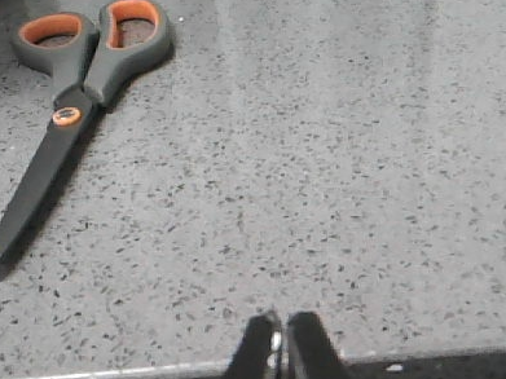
Operator: Is the scissors seen at (89, 67) less than 5 inches from where the fingers end?
Robot: No
